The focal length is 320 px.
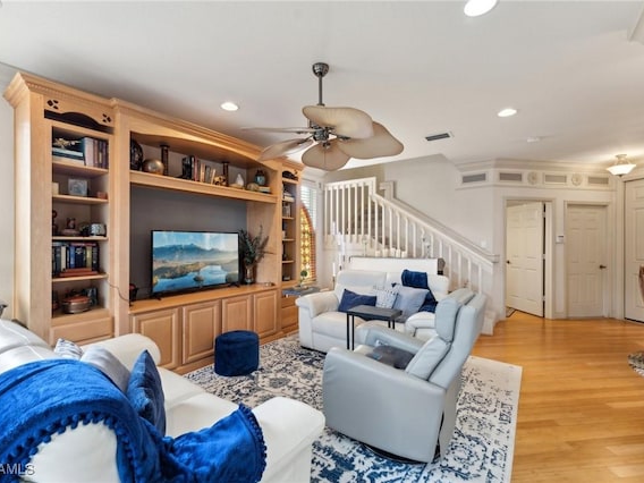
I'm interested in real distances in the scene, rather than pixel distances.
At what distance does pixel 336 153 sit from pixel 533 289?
197 inches

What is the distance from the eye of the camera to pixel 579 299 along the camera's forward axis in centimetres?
550

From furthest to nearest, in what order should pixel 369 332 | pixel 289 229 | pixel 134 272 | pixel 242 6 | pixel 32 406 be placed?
pixel 289 229
pixel 134 272
pixel 369 332
pixel 242 6
pixel 32 406

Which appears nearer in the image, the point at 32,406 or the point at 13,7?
the point at 32,406

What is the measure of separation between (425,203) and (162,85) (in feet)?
15.5

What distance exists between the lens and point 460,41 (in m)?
2.03

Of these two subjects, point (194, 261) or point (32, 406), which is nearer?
point (32, 406)

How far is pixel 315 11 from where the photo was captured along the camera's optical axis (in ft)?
5.77

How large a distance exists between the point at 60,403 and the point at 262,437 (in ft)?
2.02

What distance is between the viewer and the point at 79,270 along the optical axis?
8.51 ft

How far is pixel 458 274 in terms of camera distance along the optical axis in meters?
4.88

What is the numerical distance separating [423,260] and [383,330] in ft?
6.51

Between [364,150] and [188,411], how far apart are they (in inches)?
78.5

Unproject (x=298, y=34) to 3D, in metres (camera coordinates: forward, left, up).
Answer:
(1.95, 0.14, 1.27)

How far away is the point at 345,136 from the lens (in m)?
2.14

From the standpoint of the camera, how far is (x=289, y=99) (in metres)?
2.84

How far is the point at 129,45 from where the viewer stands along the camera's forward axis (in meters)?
2.05

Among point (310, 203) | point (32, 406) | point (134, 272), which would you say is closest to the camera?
point (32, 406)

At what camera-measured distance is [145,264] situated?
3.34 m

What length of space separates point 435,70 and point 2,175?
3.34 meters

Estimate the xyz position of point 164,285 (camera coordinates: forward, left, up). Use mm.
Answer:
(3287, 1631, -452)

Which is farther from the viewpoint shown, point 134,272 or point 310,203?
point 310,203

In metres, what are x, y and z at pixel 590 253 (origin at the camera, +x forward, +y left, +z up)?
(5.54, -4.62, -0.20)
